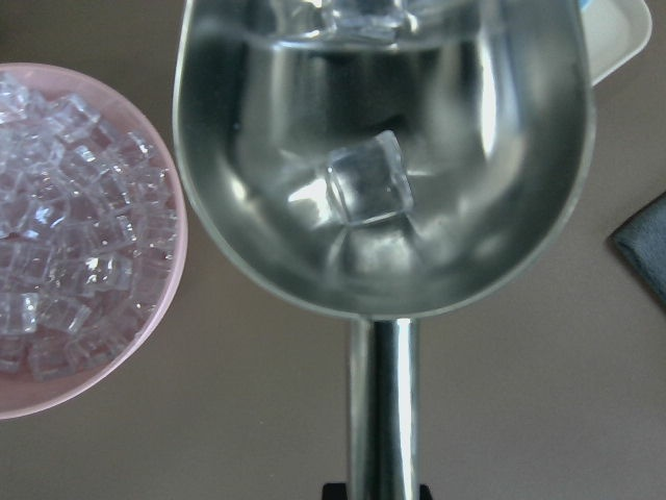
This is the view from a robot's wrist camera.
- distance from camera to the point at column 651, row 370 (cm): 36
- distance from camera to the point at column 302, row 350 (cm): 35
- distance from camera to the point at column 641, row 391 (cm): 36
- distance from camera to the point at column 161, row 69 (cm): 38
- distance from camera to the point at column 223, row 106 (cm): 12
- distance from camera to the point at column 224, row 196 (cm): 11
